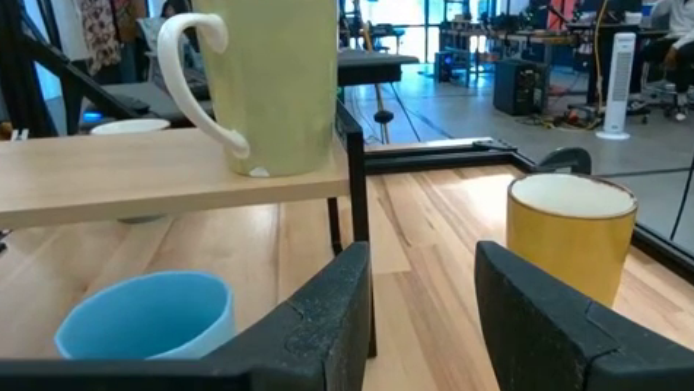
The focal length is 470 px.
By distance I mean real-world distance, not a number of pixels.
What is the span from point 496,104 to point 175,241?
13.783 feet

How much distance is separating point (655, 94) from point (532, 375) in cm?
486.4

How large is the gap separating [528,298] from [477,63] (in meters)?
4.742

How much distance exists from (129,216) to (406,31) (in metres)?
4.432

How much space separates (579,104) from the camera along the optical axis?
403.8cm

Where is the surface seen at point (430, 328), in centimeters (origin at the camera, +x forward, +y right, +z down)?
(39.4, 7.1, 11.1)

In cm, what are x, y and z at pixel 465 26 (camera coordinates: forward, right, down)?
(434.7, 113.4, -160.3)

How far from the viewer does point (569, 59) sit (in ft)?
13.741

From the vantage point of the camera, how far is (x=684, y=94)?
3844 millimetres

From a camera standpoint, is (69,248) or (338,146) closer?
(338,146)

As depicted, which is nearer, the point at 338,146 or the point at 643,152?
the point at 338,146

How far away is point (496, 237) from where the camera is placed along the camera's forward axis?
55.0 cm

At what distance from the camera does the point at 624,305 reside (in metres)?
0.404

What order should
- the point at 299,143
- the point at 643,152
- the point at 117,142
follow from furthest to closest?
the point at 643,152 > the point at 117,142 > the point at 299,143

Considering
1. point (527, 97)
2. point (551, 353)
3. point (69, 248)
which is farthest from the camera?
point (527, 97)

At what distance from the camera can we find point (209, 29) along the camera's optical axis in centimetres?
27.6

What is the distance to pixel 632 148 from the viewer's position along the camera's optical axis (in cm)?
336.8

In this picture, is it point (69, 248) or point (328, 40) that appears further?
point (69, 248)

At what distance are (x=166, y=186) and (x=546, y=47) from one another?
411.0 cm

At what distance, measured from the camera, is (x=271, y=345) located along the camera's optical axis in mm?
62

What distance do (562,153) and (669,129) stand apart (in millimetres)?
4038

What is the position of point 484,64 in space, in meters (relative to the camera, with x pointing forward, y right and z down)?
(4.565, 1.379, -1.303)

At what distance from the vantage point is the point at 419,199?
0.673 metres
